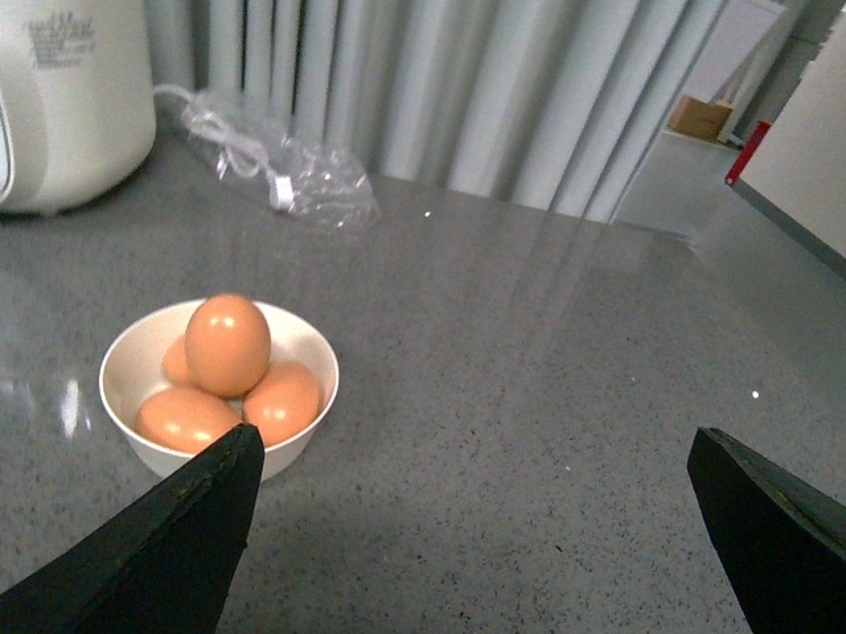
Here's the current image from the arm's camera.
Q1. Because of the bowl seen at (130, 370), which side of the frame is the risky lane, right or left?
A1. left

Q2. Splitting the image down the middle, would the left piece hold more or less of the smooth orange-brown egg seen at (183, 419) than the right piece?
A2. more

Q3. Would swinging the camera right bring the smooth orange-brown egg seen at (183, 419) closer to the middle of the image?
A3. no

